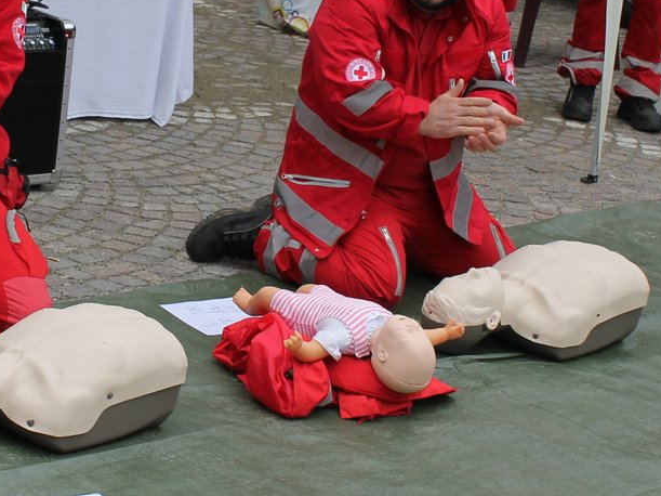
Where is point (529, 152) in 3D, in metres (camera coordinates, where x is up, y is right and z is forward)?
(0.39, 0.79, 6.37)

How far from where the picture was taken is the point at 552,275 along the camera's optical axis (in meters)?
4.25

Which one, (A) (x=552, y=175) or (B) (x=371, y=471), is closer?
(B) (x=371, y=471)

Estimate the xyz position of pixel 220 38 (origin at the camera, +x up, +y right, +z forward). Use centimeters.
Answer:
(101, -53, 753)

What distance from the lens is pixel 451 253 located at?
463 centimetres

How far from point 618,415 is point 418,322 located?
0.54 metres

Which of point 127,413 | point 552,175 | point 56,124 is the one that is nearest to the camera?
point 127,413

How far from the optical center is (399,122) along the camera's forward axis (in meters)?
4.15

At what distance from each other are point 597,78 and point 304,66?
296 centimetres

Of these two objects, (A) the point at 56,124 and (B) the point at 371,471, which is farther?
(A) the point at 56,124

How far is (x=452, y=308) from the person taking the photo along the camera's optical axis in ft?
13.3

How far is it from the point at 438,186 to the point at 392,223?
0.55 feet

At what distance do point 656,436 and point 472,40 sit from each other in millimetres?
1211

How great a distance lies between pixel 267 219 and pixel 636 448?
4.53 ft

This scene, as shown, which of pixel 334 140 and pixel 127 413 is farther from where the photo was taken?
pixel 334 140

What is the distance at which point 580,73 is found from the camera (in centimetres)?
701

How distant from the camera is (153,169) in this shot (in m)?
5.47

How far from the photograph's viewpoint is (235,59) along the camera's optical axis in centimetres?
719

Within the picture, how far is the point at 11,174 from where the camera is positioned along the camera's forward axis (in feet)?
13.6

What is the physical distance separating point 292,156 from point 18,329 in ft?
4.16

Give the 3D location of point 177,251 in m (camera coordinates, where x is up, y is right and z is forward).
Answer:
(-0.01, -0.46, 4.74)

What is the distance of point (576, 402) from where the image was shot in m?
3.99

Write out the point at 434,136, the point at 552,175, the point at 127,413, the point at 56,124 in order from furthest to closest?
the point at 552,175
the point at 56,124
the point at 434,136
the point at 127,413
